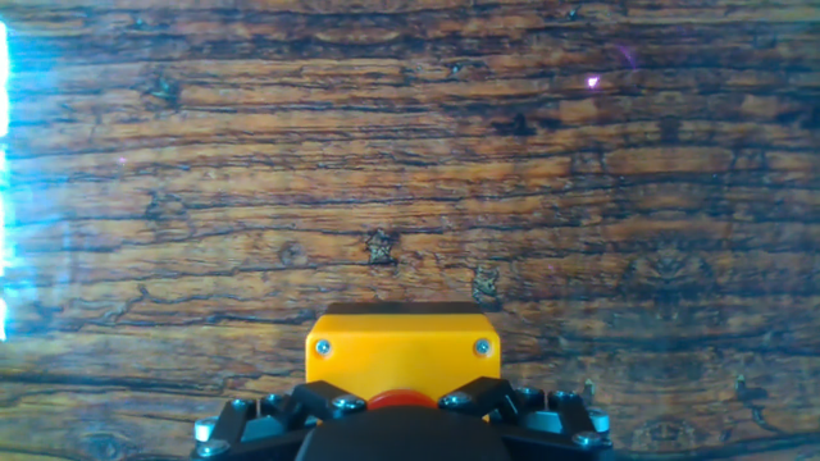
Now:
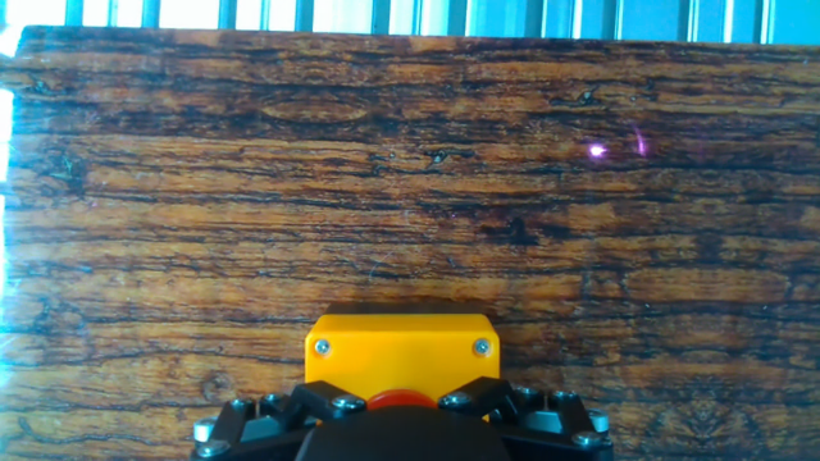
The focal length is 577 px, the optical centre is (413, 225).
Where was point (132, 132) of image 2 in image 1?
[214, 57]
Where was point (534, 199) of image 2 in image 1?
[533, 98]
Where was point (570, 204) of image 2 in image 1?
[561, 101]
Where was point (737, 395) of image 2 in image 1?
[693, 244]
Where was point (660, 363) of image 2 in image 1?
[633, 222]
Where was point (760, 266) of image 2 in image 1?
[710, 144]
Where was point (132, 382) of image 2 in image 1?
[226, 253]
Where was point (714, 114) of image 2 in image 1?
[672, 24]
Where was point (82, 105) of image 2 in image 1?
[173, 37]
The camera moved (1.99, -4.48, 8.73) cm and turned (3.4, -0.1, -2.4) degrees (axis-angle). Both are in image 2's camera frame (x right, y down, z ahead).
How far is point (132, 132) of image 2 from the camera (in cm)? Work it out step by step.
Same point in image 1: (214, 57)
Lens distortion: small
Corrected for the turn = (214, 57) rotated by (-3.4, 0.1, 2.4) degrees = (225, 86)
Disparity in x = 225 - 132 = 93 px
Pixels from centre = 225 - 413 = -188 px
Depth = (focal length · move right - pixels from centre · move ahead) / disparity = (577 · 1.99 - (-188) · 8.73) / 93 = (1148.23 - (-1641.24)) / 93 = 2789.47 / 93 = 30.0 cm
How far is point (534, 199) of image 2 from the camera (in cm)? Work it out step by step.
Same point in image 1: (533, 98)
Lens distortion: small
Corrected for the turn = (533, 98) rotated by (-3.4, 0.1, 2.4) degrees = (537, 139)
Disparity in y = 139 - 199 = -60 px
Pixels from centre = 139 - 225 = -86 px
Depth = (focal length · move down - pixels from centre · move ahead) / disparity = (577 · (-4.48) - (-86) · 8.73) / (-60) = (-2584.96 - (-750.78)) / (-60) = -1834.18 / (-60) = 30.6 cm
